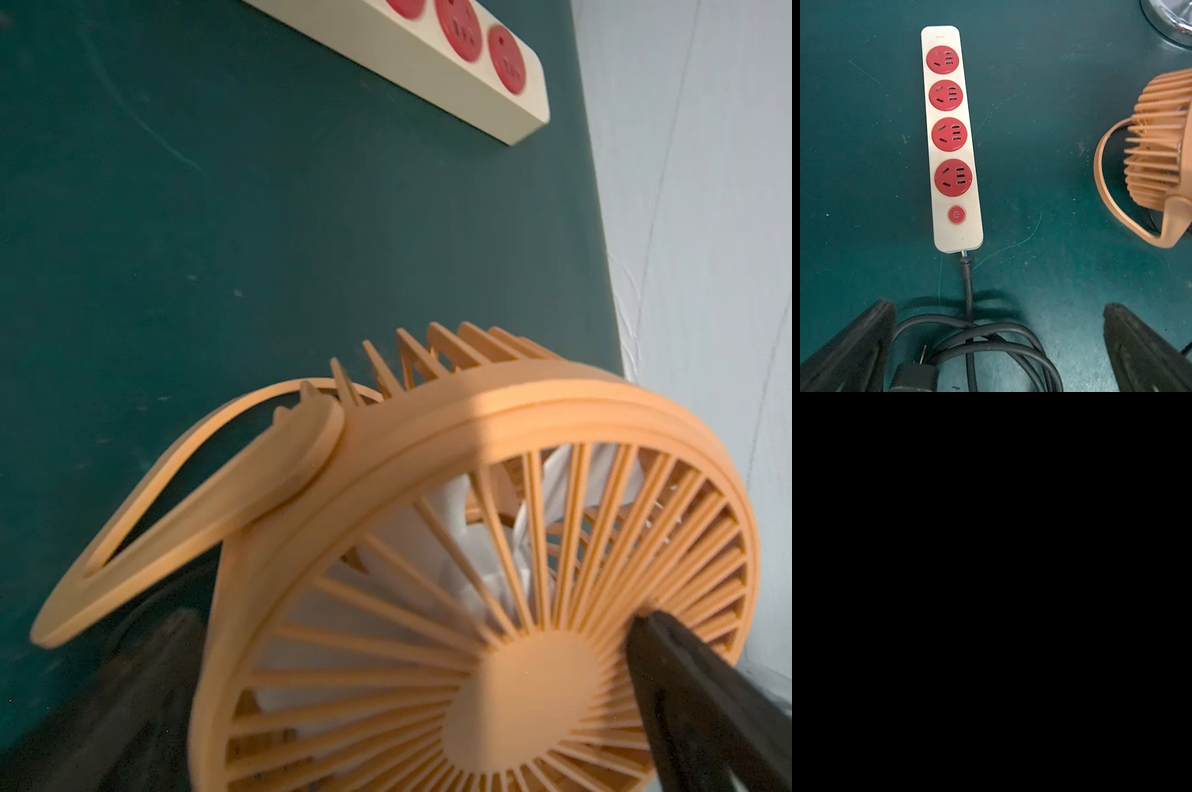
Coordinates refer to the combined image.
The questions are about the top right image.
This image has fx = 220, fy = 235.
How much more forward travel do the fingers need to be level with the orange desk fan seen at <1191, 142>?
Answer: Estimated 3.7 in.
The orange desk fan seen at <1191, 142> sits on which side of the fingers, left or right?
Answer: Should be right.
